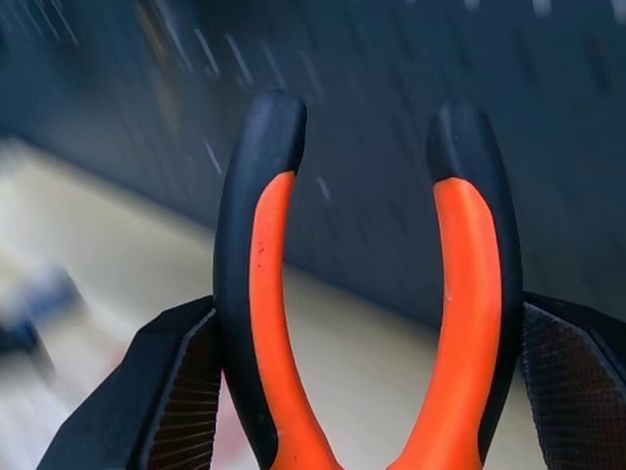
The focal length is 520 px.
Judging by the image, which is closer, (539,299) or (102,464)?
(102,464)

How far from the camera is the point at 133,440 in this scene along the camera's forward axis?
60mm

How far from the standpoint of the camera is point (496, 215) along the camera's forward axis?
3.49 inches

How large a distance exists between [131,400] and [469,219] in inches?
2.33

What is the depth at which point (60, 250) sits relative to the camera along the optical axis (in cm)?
40.9

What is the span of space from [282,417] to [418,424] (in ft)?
0.070

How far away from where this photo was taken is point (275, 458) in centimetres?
7.9

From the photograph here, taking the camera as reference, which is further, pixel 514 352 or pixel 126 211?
pixel 126 211

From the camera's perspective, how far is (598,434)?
6.8 cm

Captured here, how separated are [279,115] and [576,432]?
0.223ft

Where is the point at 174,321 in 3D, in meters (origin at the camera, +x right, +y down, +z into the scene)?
(-0.022, 0.014, 0.082)

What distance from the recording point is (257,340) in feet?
0.270

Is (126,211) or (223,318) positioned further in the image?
(126,211)

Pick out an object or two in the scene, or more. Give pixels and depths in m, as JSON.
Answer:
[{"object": "pliers", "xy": [461, 329], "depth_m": 0.084}]

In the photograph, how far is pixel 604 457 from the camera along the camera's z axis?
2.62 inches

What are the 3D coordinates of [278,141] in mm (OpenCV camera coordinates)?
(-6, -16, 89)

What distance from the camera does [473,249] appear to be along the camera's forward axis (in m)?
0.086

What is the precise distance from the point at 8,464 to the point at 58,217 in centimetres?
21.5
